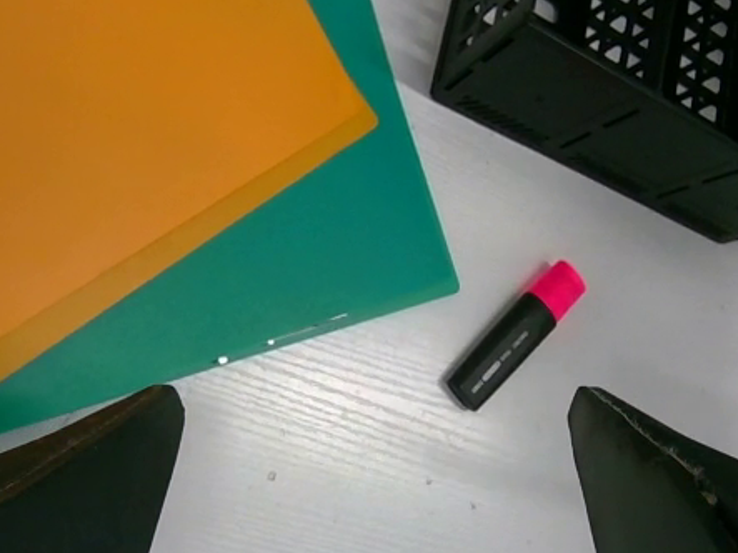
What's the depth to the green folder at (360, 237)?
13.2 in.
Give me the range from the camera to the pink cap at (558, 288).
14.6 in.
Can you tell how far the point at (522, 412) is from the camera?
14.4 in.
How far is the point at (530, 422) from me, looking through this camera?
14.4 in.
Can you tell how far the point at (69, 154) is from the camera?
10.9 in.
